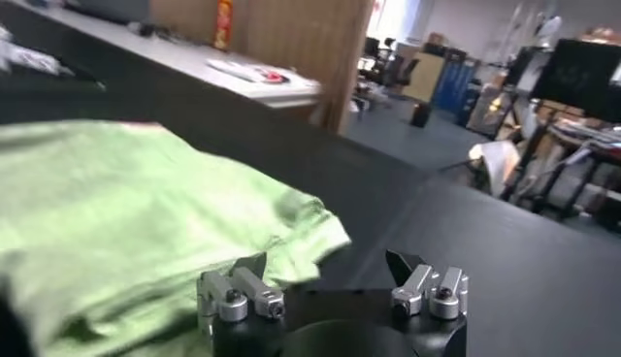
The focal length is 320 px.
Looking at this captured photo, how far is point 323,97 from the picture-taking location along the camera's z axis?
1.206 meters

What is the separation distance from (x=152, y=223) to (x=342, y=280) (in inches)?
5.99

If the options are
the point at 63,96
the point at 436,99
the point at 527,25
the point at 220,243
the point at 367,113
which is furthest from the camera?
the point at 436,99

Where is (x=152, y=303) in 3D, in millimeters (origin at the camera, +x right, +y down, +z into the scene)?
(-105, 78, 208)

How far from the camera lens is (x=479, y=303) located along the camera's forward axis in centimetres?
27.8

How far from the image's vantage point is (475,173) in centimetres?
321.7

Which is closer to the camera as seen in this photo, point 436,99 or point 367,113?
point 367,113

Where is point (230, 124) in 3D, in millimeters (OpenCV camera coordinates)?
(-140, -101, 547)

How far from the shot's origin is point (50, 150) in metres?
0.268

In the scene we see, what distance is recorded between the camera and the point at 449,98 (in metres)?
6.802

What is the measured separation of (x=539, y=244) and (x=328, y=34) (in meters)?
1.293

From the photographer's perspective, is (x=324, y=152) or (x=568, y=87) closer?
(x=324, y=152)

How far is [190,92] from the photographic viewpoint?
658 mm

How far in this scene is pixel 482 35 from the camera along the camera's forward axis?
6056 millimetres

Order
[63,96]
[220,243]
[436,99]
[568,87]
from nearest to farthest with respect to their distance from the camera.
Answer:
[220,243] < [63,96] < [568,87] < [436,99]

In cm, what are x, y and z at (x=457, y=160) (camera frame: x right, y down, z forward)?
(173.1, -27.3, 379.2)

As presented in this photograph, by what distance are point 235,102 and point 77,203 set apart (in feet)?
1.616

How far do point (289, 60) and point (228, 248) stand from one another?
4.685ft

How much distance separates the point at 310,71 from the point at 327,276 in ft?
4.583

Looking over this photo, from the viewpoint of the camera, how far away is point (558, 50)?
176.4 centimetres

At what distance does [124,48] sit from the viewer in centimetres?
90.6

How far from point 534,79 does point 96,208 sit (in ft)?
9.977

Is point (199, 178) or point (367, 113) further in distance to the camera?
point (367, 113)
